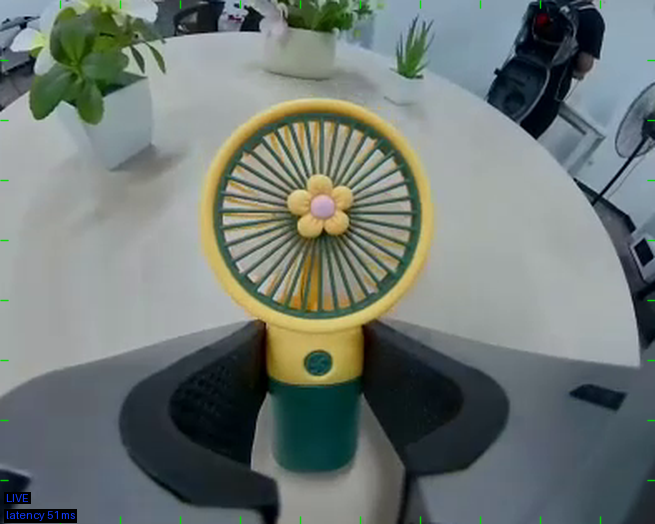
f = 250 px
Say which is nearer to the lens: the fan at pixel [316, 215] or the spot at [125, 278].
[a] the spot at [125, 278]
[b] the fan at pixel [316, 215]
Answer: b
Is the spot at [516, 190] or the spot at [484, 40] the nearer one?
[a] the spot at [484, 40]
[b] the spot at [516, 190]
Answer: b
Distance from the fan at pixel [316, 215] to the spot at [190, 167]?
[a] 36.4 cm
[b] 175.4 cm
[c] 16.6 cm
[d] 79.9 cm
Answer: c
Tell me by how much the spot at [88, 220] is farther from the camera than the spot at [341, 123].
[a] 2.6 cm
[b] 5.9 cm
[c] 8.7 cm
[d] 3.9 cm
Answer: b
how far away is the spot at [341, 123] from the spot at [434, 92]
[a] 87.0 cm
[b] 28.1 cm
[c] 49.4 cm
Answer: c
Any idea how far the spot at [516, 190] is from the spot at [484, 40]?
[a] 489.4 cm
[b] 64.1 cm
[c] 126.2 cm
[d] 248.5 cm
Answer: d
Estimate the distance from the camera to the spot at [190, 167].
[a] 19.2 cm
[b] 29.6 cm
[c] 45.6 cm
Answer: a
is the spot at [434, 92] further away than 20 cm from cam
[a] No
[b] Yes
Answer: b
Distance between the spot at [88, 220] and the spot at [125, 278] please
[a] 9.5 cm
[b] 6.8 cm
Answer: b
